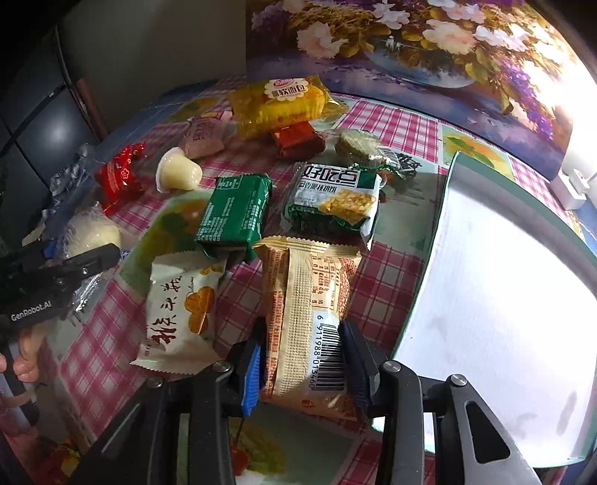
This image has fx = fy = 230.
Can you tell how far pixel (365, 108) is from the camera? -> 26 cm.
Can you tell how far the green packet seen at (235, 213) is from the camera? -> 15 cm.
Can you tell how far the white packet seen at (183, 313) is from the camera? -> 13 cm.
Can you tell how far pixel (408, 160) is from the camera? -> 20 cm.
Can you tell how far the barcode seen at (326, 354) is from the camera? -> 9 cm.
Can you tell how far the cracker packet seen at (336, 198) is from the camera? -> 15 cm.
